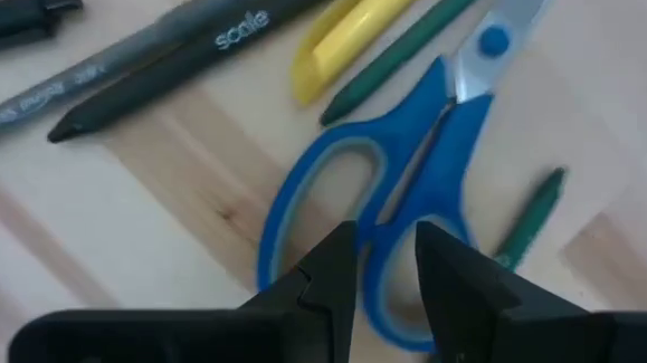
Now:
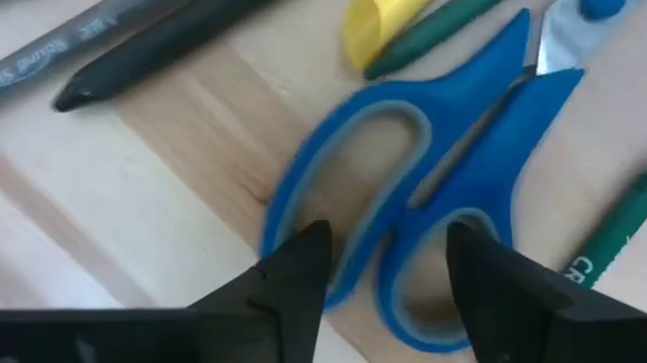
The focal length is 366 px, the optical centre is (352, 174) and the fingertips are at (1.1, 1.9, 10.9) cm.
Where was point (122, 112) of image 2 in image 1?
[108, 144]
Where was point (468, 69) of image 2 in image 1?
[406, 105]
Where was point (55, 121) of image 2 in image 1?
[48, 152]
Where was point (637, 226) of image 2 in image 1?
[537, 227]
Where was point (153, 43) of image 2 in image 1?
[136, 86]
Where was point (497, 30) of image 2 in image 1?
[421, 74]
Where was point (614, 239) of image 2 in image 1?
[523, 239]
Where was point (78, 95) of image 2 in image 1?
[71, 128]
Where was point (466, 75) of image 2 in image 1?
[405, 110]
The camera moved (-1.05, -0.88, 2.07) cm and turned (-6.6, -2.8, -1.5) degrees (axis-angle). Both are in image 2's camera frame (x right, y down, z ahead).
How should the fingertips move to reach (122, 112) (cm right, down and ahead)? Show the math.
Same point in image 1: (108, 144)
Lens distortion: small, but the shift is too small to rely on once the turn is undone
Estimated depth ≈ 10.3 cm
Right of the camera = (x − centre x) × depth / focal length = (122 − 352) × 10.3 / 366 = -6.5 cm
Down from the camera = (y − centre y) × depth / focal length = (112 − 174) × 10.3 / 366 = -1.7 cm
From the fingertips = (right, down, depth) − fingertips = (-6.5, -1.7, 10.3) − (1.1, 1.9, 10.9) = (-7.6, -3.6, -0.6) cm
Between the fingers? no
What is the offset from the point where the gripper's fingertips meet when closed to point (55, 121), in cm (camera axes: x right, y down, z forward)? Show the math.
Same point in image 1: (48, 152)
Lens distortion: small
Corrected for the turn = (48, 152) rotated by (6.6, 2.8, 1.5) degrees = (74, 103)
Parallax in x = 74 − 55 = 19 px
Pixels from centre = 74 − 352 = -278 px
Depth = (focal length × move right − pixels from centre × move ahead) / parallax = (366 × (-1.05) − (-278) × 2.07) / 19 = (-384.3 − (-575.46)) / 19 = 191.16 / 19 = 10.1 cm
Right of the camera = (x − centre x) × depth / focal length = (55 − 352) × 10.1 / 366 = -8.2 cm
Down from the camera = (y − centre y) × depth / focal length = (121 − 174) × 10.1 / 366 = -1.5 cm
From the fingertips = (right, down, depth) − fingertips = (-8.2, -1.5, 10.1) − (1.1, 1.9, 10.9) = (-9.3, -3.4, -0.8) cm
Between the fingers? no
